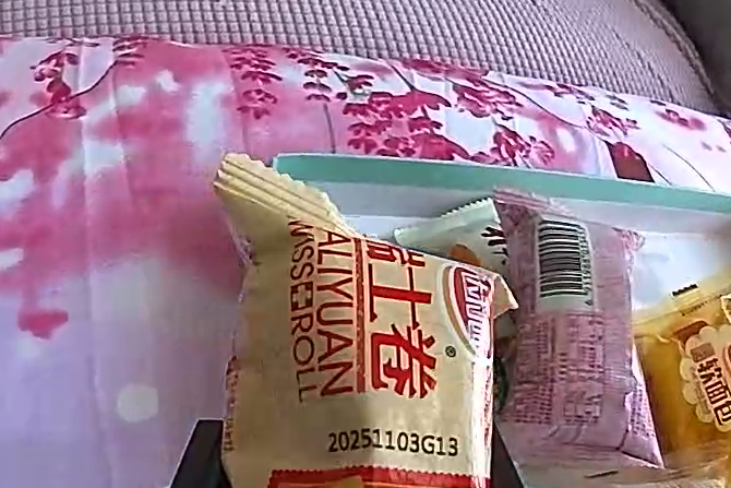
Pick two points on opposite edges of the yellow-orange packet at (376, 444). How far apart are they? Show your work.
Physical span ≈ 4.0 cm
Edge pixels: (223, 438), (488, 450)
Span in the image = √((488 - 223)² + (450 - 438)²) = 265 px
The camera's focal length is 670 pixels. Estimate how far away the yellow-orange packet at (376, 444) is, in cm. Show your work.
Depth = focal length · physical span / span in the image = 670 · 4.0 / 265 = 10.1 cm
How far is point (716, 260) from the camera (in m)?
0.331
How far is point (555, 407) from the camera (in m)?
0.200
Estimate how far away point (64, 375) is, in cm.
20.8
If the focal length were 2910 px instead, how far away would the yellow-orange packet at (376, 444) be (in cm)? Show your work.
Depth = focal length · physical span / span in the image = 2910 · 4.0 / 265 = 43.9 cm
